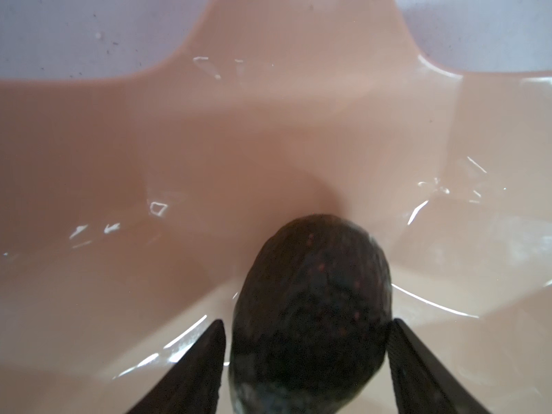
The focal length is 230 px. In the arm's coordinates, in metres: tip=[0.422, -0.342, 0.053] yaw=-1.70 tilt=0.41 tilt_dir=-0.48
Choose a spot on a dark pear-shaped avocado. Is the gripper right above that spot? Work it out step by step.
Dark pear-shaped avocado: pixel (313, 312)
Where the gripper would land: (302, 337)
Error right in the picture ~ 0.000 m
Error up in the picture ~ 0.021 m
Picture right, in the arm's axes = (cos(yaw), sin(yaw)) = (cos(-1.70), sin(-1.70)) = (-0.129, -0.992)
Picture up, in the arm's axes = (-sin(yaw), cos(yaw)) = (0.992, -0.129)
Move = error right * picture right + error up * picture up = 0.000 * (-0.129, -0.992) + 0.021 * (0.992, -0.129) = (0.021, -0.003) m
Target = tip + move = (0.422, -0.342) + (0.021, -0.003) = (0.443, -0.345) m
Length of the move = sqrt(0.021**2 + (-0.003)**2) = 0.021 m
Lined up (within 0.02 m)? 0.021 >= 0.02, so no
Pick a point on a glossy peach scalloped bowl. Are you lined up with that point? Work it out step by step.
Glossy peach scalloped bowl: pixel (140, 178)
Where the gripper would land: (302, 337)
Error right in the picture ~ -0.054 m
Error up in the picture ~ 0.060 m
Picture right, in the arm's axes = (cos(yaw), sin(yaw)) = (cos(-1.70), sin(-1.70)) = (-0.129, -0.992)
Picture up, in the arm's axes = (-sin(yaw), cos(yaw)) = (0.992, -0.129)
Move = error right * picture right + error up * picture up = -0.054 * (-0.129, -0.992) + 0.060 * (0.992, -0.129) = (0.066, 0.046) m
Target = tip + move = (0.422, -0.342) + (0.066, 0.046) = (0.488, -0.296) m
Length of the move = sqrt(0.066**2 + 0.046**2) = 0.080 m
Lined up (within 0.02 m)? 0.080 >= 0.02, so no
